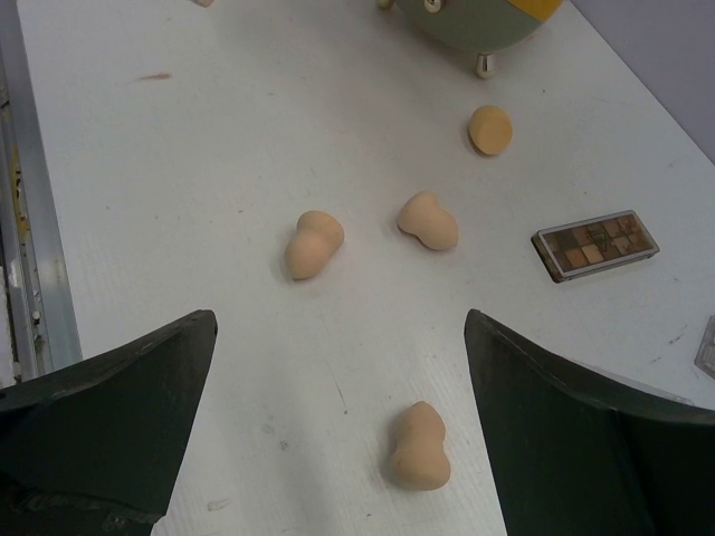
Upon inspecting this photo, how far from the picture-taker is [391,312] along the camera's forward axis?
0.354 m

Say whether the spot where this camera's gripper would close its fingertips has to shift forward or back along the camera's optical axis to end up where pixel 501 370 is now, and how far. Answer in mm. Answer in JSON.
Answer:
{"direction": "back", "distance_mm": 34}

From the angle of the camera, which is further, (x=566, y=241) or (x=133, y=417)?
(x=566, y=241)

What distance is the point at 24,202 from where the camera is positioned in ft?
1.116

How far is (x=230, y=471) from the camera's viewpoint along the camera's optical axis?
0.279m

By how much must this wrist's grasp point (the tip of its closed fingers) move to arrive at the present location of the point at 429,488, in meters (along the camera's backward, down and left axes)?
(-0.130, 0.121, -0.052)

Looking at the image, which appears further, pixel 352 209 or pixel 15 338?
pixel 352 209

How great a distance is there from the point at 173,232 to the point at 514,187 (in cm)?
32.7

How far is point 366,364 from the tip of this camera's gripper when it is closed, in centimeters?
18.8

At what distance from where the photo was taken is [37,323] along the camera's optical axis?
29.9 cm

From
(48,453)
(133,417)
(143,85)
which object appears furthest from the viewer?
(143,85)

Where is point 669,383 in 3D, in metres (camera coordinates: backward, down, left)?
(-0.377, 0.095, -0.272)

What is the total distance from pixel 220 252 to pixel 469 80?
0.357 m

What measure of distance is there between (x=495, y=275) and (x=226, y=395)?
0.810 ft

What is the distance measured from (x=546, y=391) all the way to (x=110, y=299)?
1.025 ft

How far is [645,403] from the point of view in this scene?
75 millimetres

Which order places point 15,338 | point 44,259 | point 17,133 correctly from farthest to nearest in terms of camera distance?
point 17,133 → point 44,259 → point 15,338

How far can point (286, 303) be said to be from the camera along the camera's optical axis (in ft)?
1.112

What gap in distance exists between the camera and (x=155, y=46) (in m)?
0.434

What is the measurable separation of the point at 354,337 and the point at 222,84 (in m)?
0.285

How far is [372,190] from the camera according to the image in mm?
407

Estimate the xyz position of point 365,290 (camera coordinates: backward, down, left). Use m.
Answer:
(-0.358, 0.013, -0.007)

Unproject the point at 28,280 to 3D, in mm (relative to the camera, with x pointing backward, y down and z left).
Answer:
(-312, 5, 238)

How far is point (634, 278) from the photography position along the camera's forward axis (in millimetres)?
423

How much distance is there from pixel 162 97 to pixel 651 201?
1.711 feet

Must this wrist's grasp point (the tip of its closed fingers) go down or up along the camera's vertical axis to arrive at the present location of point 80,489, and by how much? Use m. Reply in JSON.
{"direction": "down", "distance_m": 0.023}

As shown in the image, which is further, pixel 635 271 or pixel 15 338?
pixel 635 271
